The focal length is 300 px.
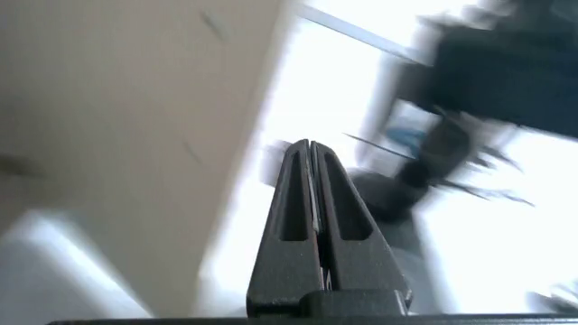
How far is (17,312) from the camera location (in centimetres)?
47.0

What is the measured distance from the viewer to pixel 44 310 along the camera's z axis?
1.600 feet

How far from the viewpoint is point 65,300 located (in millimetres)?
511

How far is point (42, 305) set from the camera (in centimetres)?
49.0
